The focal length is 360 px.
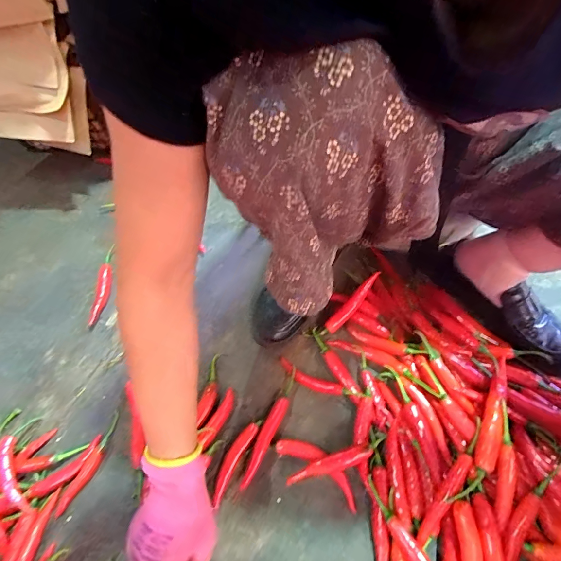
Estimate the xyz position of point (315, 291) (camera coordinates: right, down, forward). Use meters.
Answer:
(0.028, 0.009, 0.291)

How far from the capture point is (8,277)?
68.2 cm

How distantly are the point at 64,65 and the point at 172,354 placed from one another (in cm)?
57.5

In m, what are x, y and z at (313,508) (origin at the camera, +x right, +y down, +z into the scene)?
(0.042, 0.290, 0.453)

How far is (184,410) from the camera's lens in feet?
1.166

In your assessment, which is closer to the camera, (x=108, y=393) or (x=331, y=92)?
(x=331, y=92)

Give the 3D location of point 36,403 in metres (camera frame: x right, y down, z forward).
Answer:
(-0.377, 0.189, 0.549)

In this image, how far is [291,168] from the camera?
198mm

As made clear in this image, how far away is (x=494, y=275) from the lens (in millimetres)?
495

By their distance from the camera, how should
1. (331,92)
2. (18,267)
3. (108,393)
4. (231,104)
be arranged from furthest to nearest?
(18,267), (108,393), (231,104), (331,92)

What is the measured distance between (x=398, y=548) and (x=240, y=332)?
34.8cm

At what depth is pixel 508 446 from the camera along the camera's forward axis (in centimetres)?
42.1

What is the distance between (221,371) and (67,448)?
0.241 metres

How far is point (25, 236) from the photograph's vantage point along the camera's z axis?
0.740 meters

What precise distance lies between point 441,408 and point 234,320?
0.333 metres

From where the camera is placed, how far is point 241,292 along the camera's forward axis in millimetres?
631

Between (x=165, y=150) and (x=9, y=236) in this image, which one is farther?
(x=9, y=236)

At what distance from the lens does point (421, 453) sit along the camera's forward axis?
45.8 centimetres

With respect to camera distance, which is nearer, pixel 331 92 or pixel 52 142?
pixel 331 92

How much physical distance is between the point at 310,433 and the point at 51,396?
15.89 inches

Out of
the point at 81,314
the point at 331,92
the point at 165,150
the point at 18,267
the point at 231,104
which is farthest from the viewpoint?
the point at 18,267

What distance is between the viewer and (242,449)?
1.585 ft

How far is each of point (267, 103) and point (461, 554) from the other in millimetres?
499
